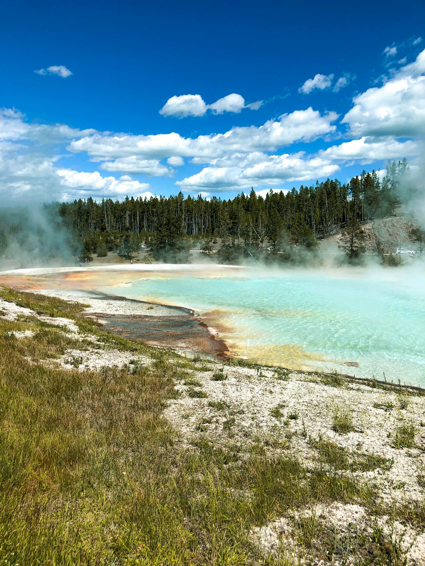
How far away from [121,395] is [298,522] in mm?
5173

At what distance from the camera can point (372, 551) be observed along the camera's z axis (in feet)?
12.4

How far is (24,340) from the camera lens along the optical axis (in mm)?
11750

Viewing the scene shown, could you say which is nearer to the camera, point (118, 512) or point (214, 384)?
point (118, 512)

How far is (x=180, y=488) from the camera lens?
180 inches

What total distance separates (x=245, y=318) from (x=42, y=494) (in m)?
19.2

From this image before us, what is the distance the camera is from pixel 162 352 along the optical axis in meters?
14.0

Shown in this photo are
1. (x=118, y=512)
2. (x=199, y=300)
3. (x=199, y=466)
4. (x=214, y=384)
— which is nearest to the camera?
(x=118, y=512)

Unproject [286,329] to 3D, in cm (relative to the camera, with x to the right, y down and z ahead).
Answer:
(430, 272, 1962)

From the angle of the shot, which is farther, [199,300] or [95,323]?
[199,300]

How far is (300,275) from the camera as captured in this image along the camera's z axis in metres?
52.8

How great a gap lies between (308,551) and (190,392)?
5.60m

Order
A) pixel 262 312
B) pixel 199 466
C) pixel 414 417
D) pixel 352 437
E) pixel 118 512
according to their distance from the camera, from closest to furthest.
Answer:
1. pixel 118 512
2. pixel 199 466
3. pixel 352 437
4. pixel 414 417
5. pixel 262 312

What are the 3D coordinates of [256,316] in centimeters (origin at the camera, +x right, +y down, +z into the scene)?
(304, 230, 2303)

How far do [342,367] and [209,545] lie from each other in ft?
38.1

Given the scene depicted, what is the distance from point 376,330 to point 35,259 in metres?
70.1

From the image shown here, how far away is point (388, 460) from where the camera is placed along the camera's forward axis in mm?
5836

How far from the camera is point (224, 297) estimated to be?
31.4 metres

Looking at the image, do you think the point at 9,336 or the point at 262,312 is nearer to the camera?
the point at 9,336

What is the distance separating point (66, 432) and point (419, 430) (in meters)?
7.14

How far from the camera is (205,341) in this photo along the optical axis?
1745cm

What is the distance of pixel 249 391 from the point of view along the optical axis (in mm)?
9672

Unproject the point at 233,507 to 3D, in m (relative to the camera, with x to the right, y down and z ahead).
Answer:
(0.26, 2.81, 4.21)
